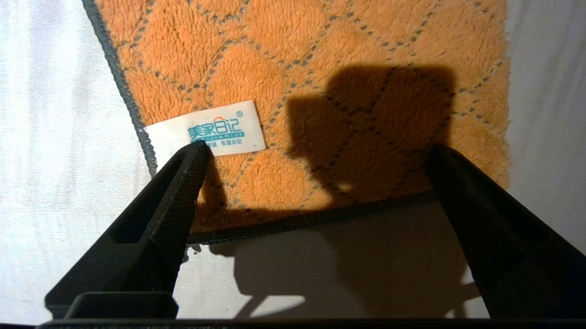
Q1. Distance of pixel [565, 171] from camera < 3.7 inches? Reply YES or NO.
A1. NO

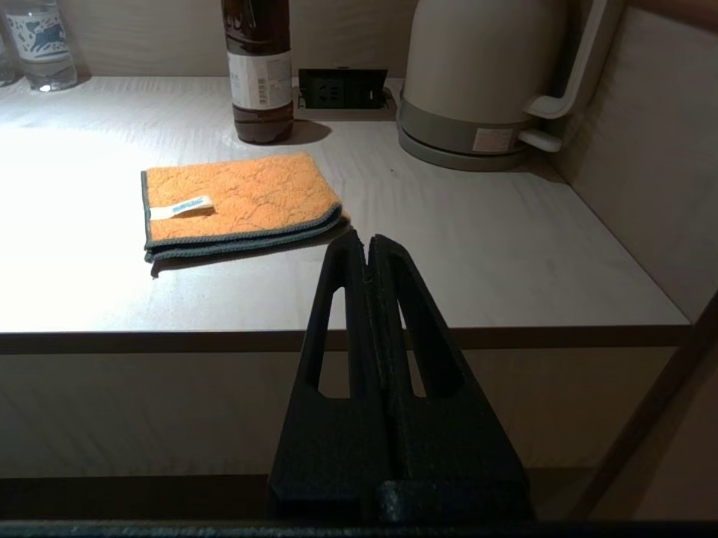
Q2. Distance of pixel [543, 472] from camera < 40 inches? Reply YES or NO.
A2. YES

